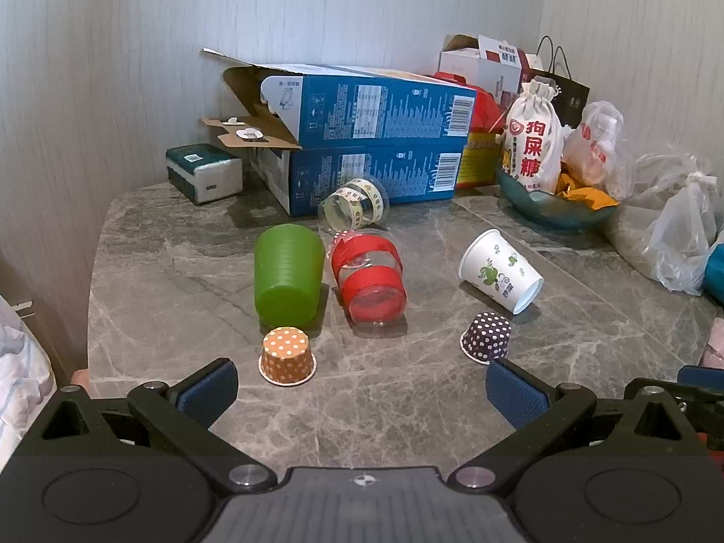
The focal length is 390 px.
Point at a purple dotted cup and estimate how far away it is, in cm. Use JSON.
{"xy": [487, 337], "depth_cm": 32.7}
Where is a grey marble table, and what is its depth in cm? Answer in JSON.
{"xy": [387, 403], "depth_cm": 29.1}
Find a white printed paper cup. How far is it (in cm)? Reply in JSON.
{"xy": [501, 270], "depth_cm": 38.3}
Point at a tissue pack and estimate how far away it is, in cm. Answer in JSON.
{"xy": [204, 173], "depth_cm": 53.0}
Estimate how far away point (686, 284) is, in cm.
46.1
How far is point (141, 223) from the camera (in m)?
0.490
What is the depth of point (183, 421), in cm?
7.5
